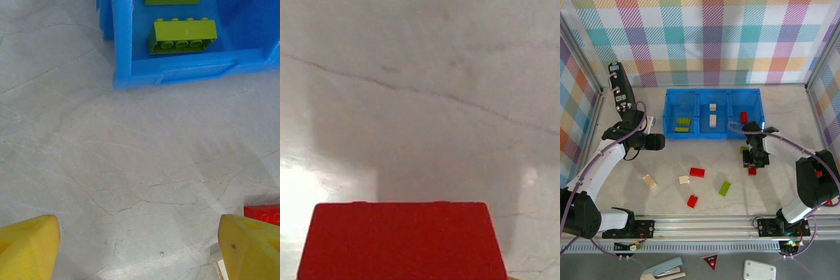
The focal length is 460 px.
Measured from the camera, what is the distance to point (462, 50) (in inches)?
4.07

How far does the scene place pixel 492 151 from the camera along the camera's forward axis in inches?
4.51

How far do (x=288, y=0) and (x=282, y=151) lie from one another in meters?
0.037

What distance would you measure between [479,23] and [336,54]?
0.108ft

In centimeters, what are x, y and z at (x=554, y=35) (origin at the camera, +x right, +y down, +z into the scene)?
(3.0, -2.3, 10.3)

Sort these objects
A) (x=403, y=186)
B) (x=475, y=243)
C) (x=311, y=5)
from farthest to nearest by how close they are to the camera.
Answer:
(x=403, y=186)
(x=311, y=5)
(x=475, y=243)

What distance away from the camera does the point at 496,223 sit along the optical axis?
124 mm

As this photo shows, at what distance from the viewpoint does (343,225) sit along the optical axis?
7.8 cm

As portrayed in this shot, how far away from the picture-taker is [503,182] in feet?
0.389

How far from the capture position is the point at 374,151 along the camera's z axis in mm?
114

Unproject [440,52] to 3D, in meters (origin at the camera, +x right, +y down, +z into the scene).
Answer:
(0.004, -0.020, 0.104)

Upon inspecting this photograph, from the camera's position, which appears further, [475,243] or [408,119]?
[408,119]

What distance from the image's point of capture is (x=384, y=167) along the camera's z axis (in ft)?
0.379

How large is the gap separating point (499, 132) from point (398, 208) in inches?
1.62

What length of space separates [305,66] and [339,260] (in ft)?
0.168

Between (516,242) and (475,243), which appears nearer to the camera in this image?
(475,243)

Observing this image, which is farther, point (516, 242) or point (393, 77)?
point (516, 242)

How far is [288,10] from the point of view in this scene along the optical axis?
0.099 m

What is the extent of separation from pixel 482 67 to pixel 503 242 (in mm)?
50

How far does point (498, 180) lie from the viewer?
0.388 ft

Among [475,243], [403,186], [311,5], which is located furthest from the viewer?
[403,186]

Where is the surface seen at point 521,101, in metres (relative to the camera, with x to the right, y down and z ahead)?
(0.024, -0.009, 0.109)

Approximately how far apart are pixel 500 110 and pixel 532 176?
2.1cm
